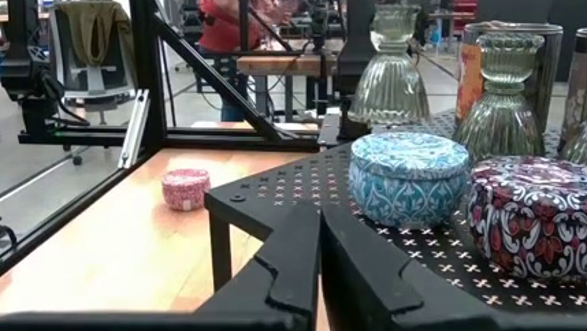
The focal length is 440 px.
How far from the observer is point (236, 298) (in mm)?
61

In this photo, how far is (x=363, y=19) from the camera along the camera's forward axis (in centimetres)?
65.3

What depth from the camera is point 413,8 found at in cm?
36.5

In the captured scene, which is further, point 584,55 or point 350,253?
point 584,55

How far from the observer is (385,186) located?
0.716ft

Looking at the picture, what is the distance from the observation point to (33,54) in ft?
2.558

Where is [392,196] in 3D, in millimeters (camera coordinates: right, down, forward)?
(48, 15, 217)

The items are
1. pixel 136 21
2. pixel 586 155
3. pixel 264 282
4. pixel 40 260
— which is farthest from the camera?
pixel 136 21

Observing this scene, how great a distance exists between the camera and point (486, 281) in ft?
0.595

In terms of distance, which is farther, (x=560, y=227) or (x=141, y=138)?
(x=141, y=138)

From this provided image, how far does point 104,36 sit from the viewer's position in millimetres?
2243

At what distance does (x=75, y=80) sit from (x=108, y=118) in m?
1.621

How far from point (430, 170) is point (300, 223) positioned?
0.448 feet

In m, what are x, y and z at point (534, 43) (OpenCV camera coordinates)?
(0.148, -0.076, 0.271)

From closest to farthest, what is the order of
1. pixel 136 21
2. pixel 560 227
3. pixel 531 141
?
pixel 560 227 < pixel 531 141 < pixel 136 21

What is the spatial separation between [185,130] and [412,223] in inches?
26.44

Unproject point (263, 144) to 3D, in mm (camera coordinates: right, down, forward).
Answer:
(-55, -39, 791)

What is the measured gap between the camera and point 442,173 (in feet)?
0.695

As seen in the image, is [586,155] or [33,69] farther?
[33,69]

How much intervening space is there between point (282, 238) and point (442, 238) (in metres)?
0.152

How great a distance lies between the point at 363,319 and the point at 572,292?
5.48 inches

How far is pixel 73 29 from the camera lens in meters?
2.209

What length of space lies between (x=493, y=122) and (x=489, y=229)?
11.7cm
